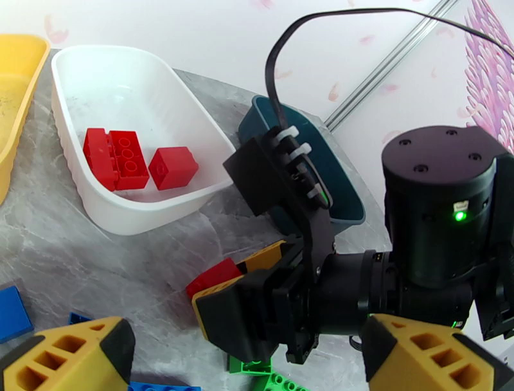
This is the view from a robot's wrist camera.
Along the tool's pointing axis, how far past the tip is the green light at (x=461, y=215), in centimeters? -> 1.3 cm
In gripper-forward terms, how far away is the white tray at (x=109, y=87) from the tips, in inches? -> 11.3 in
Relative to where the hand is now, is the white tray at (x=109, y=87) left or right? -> left
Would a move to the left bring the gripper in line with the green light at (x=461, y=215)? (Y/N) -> N
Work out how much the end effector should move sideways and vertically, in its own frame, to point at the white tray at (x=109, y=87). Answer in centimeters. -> left: 19.2 cm, then up: 8.2 cm
